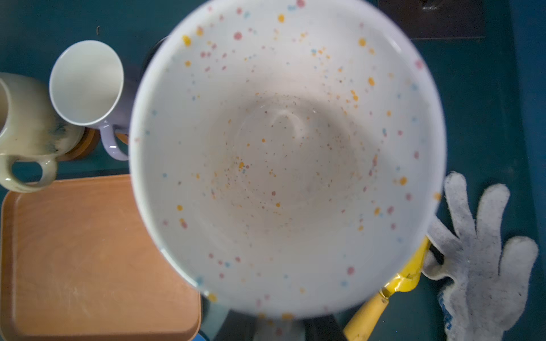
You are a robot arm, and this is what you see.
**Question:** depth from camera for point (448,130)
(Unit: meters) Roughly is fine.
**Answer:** 0.27

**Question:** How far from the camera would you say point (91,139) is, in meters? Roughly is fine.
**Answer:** 0.29

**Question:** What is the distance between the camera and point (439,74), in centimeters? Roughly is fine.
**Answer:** 28

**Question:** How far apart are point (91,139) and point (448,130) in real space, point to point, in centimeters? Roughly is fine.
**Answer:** 53

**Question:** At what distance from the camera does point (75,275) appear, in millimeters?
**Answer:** 286

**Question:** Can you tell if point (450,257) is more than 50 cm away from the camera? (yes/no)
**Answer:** No.

